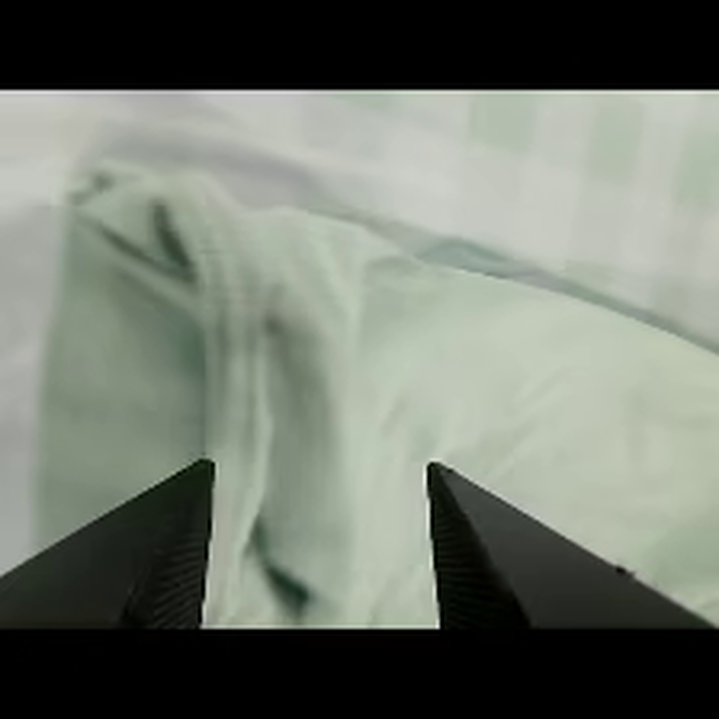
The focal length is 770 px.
[INFO] the spot at pixel column 181, row 155 / the spot at pixel column 579, row 332 distance (inches): 9.0
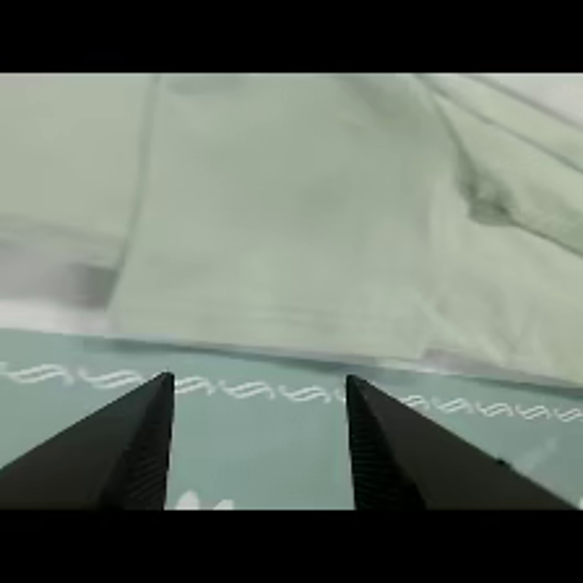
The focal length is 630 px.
[INFO] the spot at pixel column 352, row 201 / the spot at pixel column 441, row 402 distance (inches): 5.3
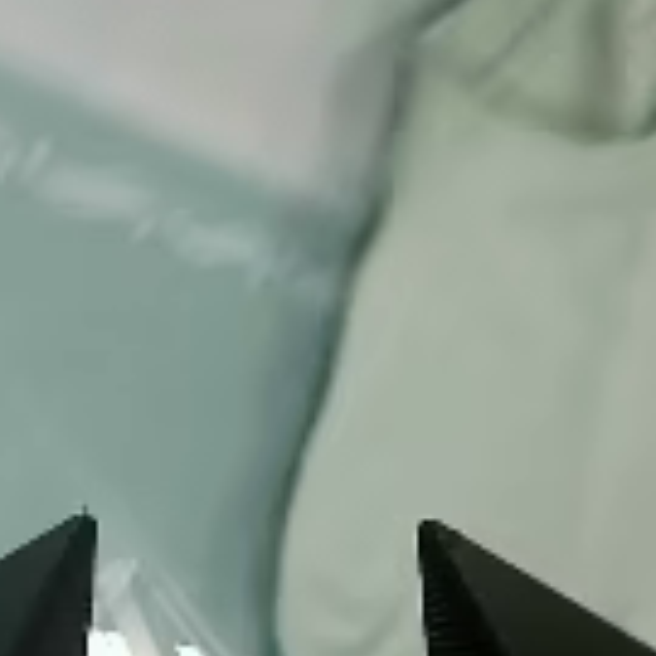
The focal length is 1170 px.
[INFO] the spot at pixel column 629, row 21 / the spot at pixel column 590, row 259 distance (inches): 2.7
